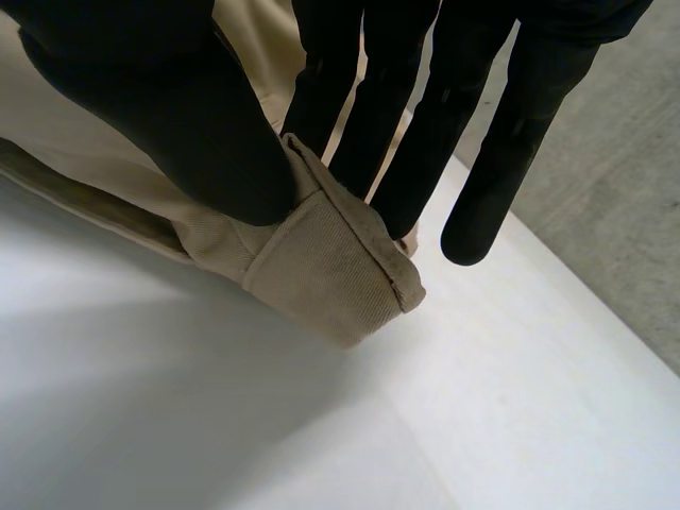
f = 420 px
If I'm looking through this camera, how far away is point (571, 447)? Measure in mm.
248 millimeters
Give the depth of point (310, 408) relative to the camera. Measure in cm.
16.7 centimeters
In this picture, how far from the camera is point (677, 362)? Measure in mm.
546 millimeters
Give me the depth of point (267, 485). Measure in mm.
138 millimeters
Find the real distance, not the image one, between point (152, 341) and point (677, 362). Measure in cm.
66.0 centimeters
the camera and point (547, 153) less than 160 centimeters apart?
yes
